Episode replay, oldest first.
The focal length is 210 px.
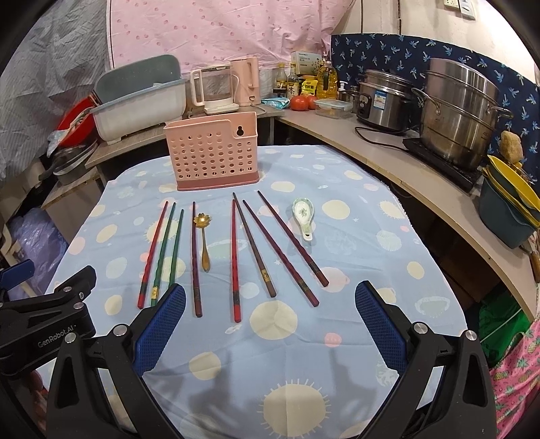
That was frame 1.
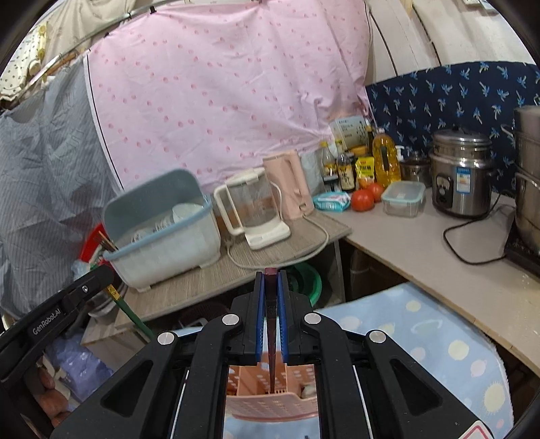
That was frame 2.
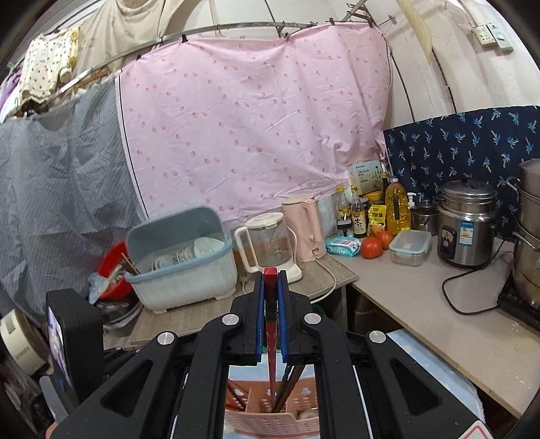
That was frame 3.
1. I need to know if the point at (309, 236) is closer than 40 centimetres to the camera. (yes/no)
no
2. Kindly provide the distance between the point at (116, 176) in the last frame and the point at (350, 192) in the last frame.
111.3 centimetres
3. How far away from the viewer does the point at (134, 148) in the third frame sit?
70.0 centimetres
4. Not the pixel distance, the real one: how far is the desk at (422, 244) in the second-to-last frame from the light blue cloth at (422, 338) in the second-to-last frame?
27.4 centimetres
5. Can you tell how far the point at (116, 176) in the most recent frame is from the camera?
70.6 centimetres
